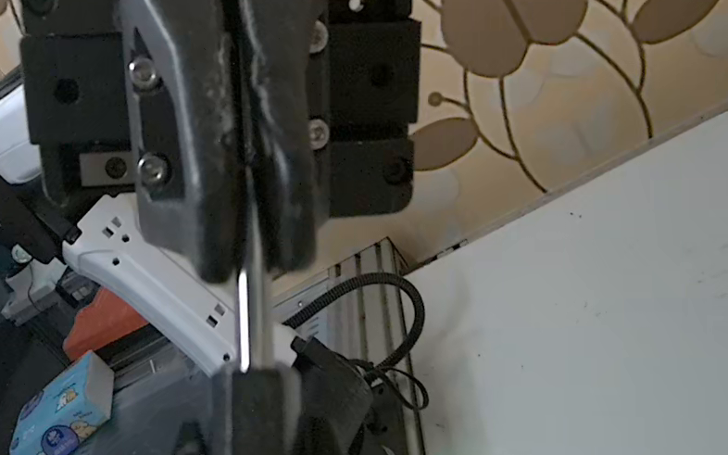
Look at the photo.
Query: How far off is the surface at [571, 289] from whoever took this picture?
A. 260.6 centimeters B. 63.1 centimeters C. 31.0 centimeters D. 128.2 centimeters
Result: B
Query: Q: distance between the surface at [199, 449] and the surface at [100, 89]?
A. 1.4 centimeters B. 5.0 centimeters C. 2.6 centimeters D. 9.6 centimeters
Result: D
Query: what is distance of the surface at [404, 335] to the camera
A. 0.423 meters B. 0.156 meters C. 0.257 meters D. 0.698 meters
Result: D
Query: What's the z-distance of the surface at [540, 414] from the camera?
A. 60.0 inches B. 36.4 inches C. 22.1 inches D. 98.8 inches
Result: C
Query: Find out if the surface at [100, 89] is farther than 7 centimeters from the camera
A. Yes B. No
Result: A
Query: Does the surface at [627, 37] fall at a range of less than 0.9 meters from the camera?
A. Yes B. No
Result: A
